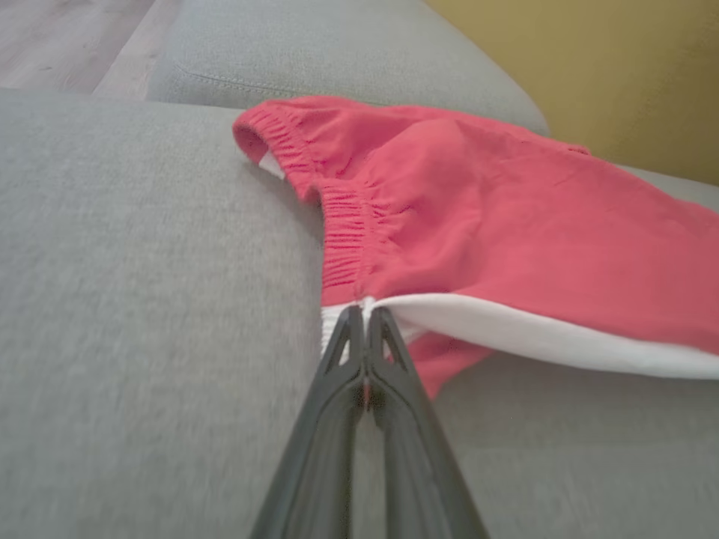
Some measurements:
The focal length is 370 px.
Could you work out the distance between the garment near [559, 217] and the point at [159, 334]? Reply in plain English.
distance from the garment near [559, 217] to the point at [159, 334] is roughly 8.3 inches
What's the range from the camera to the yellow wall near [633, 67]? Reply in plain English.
The distance between the lens and the yellow wall near [633, 67] is 19.1 inches.
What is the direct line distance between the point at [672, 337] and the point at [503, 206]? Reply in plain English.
From the point at [672, 337] to the point at [503, 206] it is 4.0 inches.
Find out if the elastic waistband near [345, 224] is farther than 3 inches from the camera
yep
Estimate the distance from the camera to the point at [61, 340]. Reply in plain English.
The range from the camera to the point at [61, 340] is 4.7 inches.
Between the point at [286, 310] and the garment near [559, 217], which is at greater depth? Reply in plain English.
Out of the point at [286, 310] and the garment near [559, 217], the one further from the camera is the garment near [559, 217].
